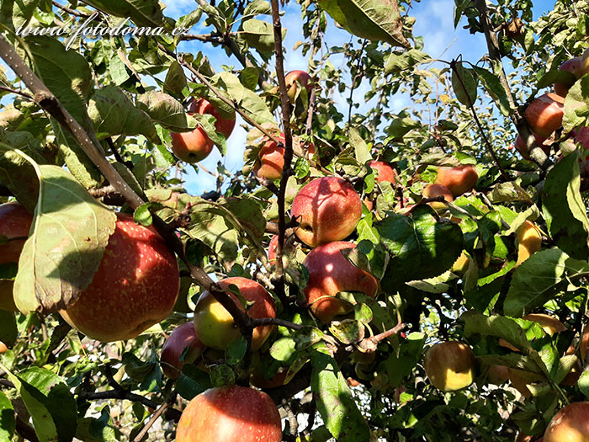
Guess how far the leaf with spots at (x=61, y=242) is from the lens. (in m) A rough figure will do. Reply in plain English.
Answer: Looking through the camera, the leaf with spots at (x=61, y=242) is about 0.32m away.
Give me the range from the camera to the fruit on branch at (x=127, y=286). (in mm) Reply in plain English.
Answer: The fruit on branch at (x=127, y=286) appears at a camera distance of 386mm.
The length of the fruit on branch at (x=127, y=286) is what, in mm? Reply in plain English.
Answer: The actual length of the fruit on branch at (x=127, y=286) is close to 79mm.
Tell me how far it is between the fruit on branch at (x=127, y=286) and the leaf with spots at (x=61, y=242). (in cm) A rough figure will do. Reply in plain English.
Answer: The segment joining the fruit on branch at (x=127, y=286) and the leaf with spots at (x=61, y=242) has a length of 8cm.
